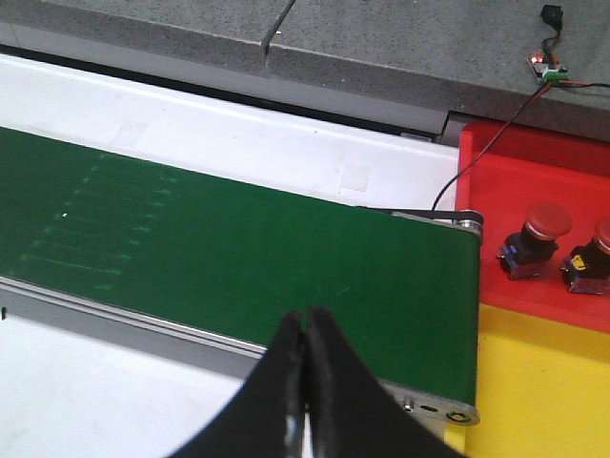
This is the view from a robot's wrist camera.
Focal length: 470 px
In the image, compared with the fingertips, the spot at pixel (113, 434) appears lower.
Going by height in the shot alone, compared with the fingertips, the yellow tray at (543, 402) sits lower.
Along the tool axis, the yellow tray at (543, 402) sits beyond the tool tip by 199 mm.
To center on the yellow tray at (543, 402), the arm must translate right.
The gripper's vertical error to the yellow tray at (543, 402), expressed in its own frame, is 198 mm down.
